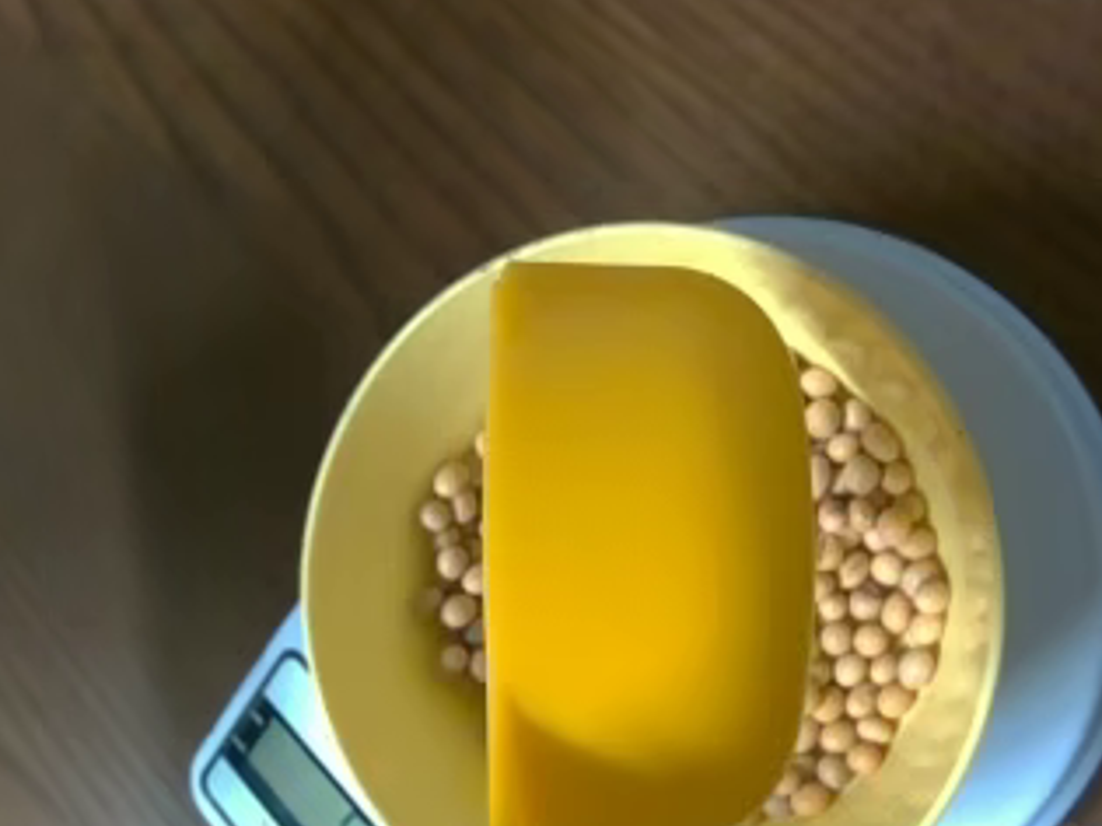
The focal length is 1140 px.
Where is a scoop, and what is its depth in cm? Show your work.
Position in the image: (648, 516)
Endpoints: (484, 591), (809, 591)
Size in pixels = 809 − 484 = 325 px
Physical size ≈ 3.0 cm
Depth = focal length × physical size / size in pixels = 1140 × 3.0 / 325 = 10.5 cm
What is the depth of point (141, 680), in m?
0.337
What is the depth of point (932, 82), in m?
0.236
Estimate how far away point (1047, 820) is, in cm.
21.1
